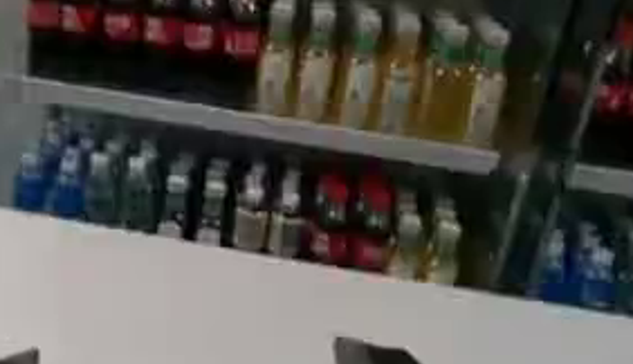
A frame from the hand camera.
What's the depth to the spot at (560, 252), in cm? Maybe 145.0 centimetres.
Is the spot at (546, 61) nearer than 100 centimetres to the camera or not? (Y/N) N
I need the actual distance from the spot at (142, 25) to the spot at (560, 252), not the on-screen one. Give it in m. Best guess: 0.860 metres.
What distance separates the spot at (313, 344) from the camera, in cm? Estimated at 51.2 centimetres.
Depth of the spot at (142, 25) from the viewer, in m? 1.302 metres.
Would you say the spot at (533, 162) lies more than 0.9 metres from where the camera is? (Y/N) Y
